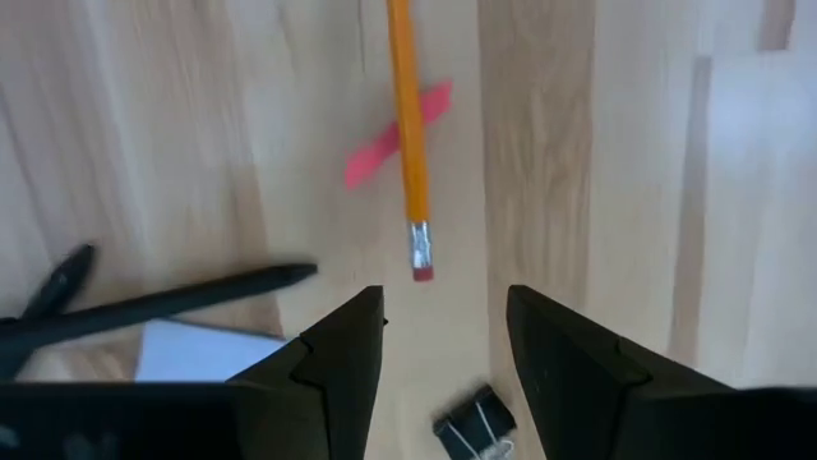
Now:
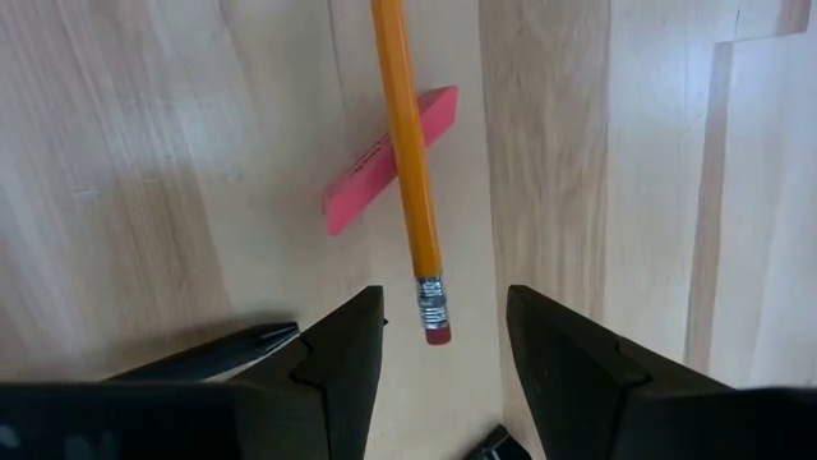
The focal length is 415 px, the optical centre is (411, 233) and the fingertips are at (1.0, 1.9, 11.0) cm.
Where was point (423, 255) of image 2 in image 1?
[414, 201]
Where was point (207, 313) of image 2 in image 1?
[250, 251]
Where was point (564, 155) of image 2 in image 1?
[551, 146]
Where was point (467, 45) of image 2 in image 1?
[468, 47]
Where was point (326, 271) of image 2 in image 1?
[343, 226]
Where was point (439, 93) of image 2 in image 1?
[439, 84]
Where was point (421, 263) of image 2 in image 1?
[411, 208]
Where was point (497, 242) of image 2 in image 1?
[488, 216]
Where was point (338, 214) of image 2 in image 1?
[353, 171]
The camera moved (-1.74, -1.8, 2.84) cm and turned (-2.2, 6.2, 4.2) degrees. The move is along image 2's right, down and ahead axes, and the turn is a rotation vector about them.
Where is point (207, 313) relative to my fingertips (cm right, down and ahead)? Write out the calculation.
Match in image 1: (250, 251)
Lens distortion: small
Without the rotation = (250, 251) rotated by (2.2, -6.2, -4.2) degrees = (197, 250)
Shift in y = 250 - 313 = -63 px
Pixels from centre = 250 - 233 = 17 px
Depth = (focal length * move down - pixels from centre * move ahead) / shift = (415 * (-1.8) - 17 * 2.84) / (-63) = (-747 - 48.28) / (-63) = -795.28 / (-63) = 12.6 cm
Right of the camera = (x - centre x) * depth / focal length = (207 - 411) * 12.6 / 415 = -6.2 cm
Down from the camera = (y - centre y) * depth / focal length = (313 - 233) * 12.6 / 415 = 2.4 cm
Offset = (right, down, depth) - fingertips = (-6.2, 2.4, 12.6) - (1.0, 1.9, 11.0) = (-7.2, 0.5, 1.6) cm
Between the fingers? no
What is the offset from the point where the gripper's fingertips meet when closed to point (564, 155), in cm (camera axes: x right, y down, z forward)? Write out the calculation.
Match in image 1: (551, 146)
Lens distortion: small
Without the rotation = (551, 146) rotated by (2.2, -6.2, -4.2) degrees = (497, 124)
Shift in x = 497 - 564 = -67 px
Pixels from centre = 497 - 411 = 86 px
Depth = (focal length * move right - pixels from centre * move ahead) / shift = (415 * (-1.74) - 86 * 2.84) / (-67) = (-722.1 - 244.24) / (-67) = -966.34 / (-67) = 14.4 cm
Right of the camera = (x - centre x) * depth / focal length = (564 - 411) * 14.4 / 415 = 5.3 cm
Down from the camera = (y - centre y) * depth / focal length = (155 - 233) * 14.4 / 415 = -2.7 cm
Offset = (right, down, depth) - fingertips = (5.3, -2.7, 14.4) - (1.0, 1.9, 11.0) = (4.3, -4.6, 3.4) cm
Between the fingers? no
